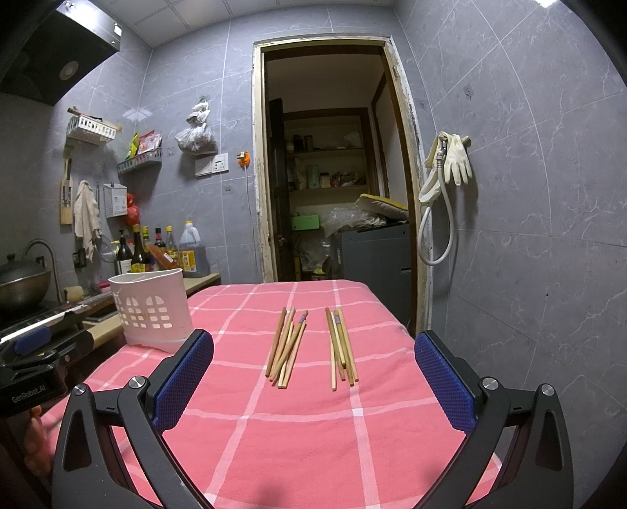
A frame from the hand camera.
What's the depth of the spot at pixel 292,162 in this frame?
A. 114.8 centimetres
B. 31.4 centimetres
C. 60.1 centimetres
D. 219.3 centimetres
D. 219.3 centimetres
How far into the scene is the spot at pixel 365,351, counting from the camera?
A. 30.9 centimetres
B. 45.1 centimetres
A. 30.9 centimetres
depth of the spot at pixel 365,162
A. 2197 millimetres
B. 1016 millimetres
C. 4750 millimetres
A. 2197 millimetres
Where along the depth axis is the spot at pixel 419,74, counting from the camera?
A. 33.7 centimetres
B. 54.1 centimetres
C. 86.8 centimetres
C. 86.8 centimetres
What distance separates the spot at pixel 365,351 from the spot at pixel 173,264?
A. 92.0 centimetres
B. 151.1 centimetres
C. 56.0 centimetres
A. 92.0 centimetres
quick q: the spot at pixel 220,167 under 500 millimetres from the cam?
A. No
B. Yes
A. No
